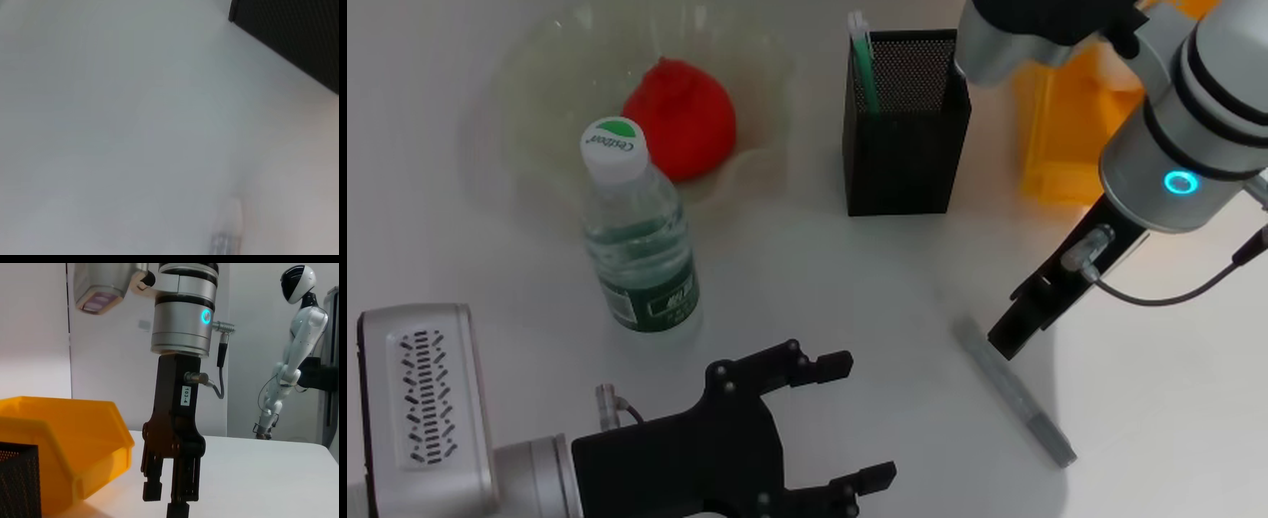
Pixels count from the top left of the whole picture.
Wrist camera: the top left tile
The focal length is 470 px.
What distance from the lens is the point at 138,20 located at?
254 millimetres

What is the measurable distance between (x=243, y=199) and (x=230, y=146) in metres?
0.027

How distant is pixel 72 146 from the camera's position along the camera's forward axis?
24.3 cm

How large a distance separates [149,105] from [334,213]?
0.346 feet

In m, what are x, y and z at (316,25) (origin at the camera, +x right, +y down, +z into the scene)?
(0.060, -0.042, 0.195)

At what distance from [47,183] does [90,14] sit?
9.3cm

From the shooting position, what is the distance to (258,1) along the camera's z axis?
0.690 ft

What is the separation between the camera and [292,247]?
23.2 cm

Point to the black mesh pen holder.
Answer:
[311, 16]

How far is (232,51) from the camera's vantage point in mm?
249

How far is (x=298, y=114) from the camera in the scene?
24.3 cm

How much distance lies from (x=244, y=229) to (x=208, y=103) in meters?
0.065

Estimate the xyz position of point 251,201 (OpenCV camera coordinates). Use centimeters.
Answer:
(4.0, 3.6, 23.6)

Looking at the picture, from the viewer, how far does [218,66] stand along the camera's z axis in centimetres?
24.8

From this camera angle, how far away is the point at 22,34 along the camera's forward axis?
0.255m
